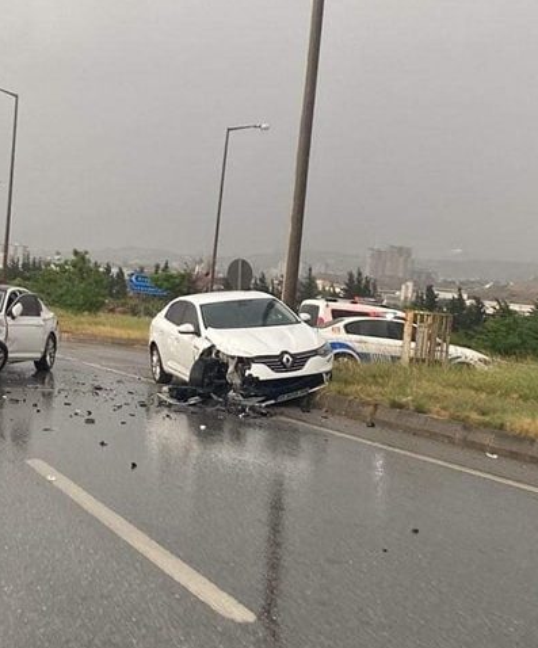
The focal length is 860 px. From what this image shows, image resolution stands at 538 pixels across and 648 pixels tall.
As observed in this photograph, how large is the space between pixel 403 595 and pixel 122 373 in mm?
12641

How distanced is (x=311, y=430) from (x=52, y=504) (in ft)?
15.6

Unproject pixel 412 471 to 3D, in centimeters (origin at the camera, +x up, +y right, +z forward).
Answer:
(-131, 128, 772)

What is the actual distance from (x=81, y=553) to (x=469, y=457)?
505cm

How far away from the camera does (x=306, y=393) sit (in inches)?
474

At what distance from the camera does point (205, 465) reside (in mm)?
7444

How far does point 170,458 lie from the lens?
25.2 ft

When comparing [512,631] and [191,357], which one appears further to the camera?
[191,357]

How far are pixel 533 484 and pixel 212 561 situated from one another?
12.4ft

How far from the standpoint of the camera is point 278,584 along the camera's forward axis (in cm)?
431

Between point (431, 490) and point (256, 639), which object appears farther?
point (431, 490)

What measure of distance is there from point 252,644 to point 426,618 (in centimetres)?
91

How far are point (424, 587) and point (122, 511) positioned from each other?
2132 mm

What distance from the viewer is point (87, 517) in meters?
5.42

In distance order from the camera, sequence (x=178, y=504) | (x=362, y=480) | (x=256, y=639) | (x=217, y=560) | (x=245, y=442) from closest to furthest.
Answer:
(x=256, y=639) → (x=217, y=560) → (x=178, y=504) → (x=362, y=480) → (x=245, y=442)

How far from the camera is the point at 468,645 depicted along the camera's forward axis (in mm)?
3666

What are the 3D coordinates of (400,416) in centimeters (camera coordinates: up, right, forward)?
(-115, 162, 1066)

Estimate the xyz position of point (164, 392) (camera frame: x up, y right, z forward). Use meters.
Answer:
(-1.05, -1.60, 13.24)

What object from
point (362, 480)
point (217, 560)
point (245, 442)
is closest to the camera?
point (217, 560)

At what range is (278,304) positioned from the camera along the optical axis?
44.4ft

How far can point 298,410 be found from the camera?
1176 cm

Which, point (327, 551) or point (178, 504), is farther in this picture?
point (178, 504)

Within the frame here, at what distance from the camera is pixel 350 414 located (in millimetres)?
11368
